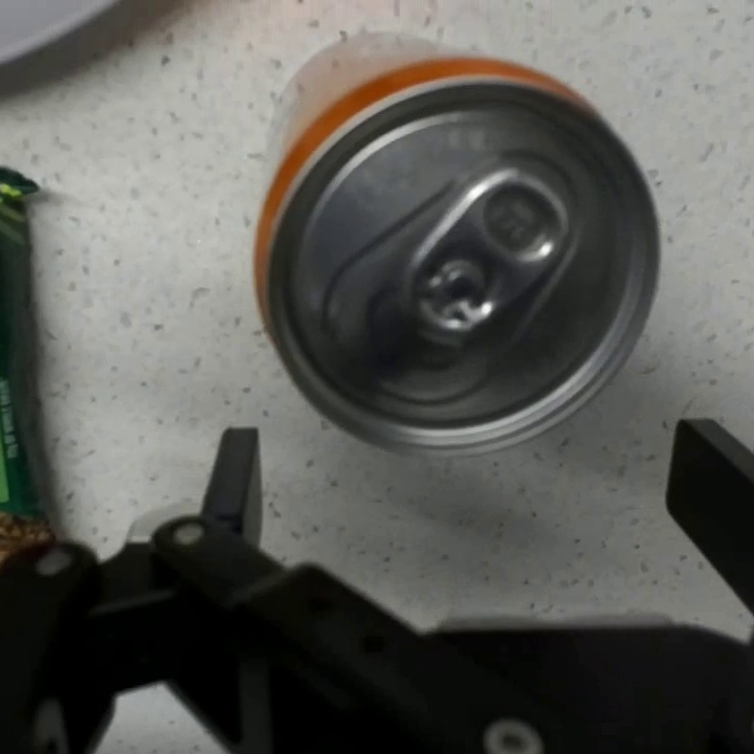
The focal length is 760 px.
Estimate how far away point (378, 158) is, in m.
0.099
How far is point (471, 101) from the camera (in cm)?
9.8
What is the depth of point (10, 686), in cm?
8.3
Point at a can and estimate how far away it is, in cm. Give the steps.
Position in the image: (457, 228)
Opposite edges: (420, 451), (492, 58)
Size in pixels = sqrt((492 - 420)^2 + (451 - 58)^2) = 400 px
Actual size: about 5.7 cm
Distance = focal length * actual size / size in pixels = 760 * 5.7 / 400 = 10.8 cm
